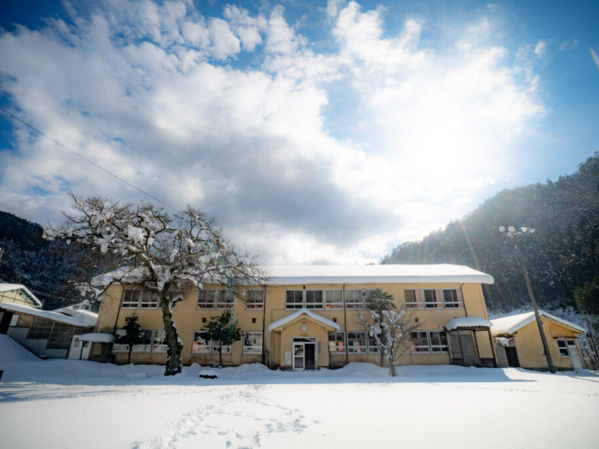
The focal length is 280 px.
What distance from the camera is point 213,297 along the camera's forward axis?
23.2 metres

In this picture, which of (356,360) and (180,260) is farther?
(356,360)

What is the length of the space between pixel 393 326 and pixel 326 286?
23.5 feet

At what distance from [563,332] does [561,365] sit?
227cm

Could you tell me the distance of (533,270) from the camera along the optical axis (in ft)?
205

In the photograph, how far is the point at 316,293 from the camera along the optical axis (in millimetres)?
23187

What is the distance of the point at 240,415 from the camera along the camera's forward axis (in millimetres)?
5778

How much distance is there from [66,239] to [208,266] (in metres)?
7.11

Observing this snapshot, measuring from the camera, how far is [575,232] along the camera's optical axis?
58858 millimetres

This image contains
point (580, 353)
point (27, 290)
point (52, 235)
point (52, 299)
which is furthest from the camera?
point (52, 299)

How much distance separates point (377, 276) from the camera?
22.3 metres

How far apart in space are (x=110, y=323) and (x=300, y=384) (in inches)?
720

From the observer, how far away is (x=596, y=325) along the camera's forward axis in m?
26.1

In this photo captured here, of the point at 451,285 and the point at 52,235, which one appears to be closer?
the point at 52,235

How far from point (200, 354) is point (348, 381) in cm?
1278

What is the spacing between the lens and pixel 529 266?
2518 inches

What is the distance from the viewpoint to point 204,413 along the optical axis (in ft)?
19.3

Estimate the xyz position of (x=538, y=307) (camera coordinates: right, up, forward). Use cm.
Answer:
(5090, -1773, 6023)

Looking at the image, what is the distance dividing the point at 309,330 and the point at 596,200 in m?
75.4

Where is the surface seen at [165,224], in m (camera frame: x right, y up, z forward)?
(-7.73, -0.03, 16.21)

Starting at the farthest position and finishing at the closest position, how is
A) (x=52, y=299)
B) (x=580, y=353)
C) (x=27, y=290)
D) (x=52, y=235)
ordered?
(x=52, y=299)
(x=27, y=290)
(x=580, y=353)
(x=52, y=235)

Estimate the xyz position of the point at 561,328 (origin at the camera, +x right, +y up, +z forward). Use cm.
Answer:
(1896, -756, 2052)
